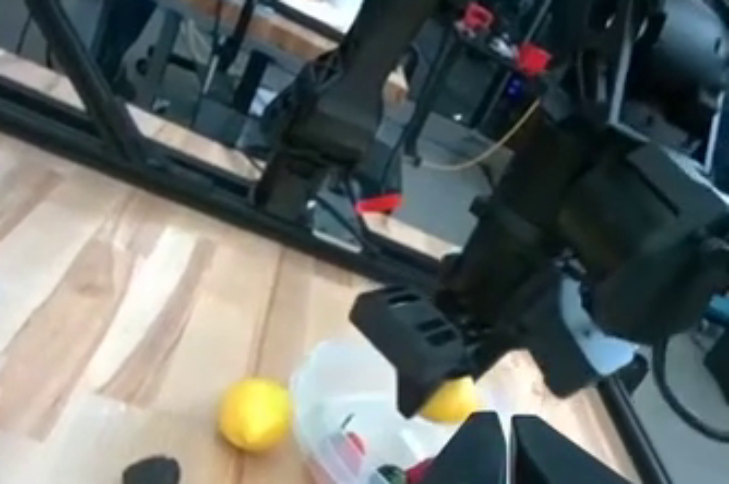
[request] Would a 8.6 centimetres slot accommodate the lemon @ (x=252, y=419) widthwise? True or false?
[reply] True
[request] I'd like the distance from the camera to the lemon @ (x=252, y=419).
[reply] Close to 403 millimetres.
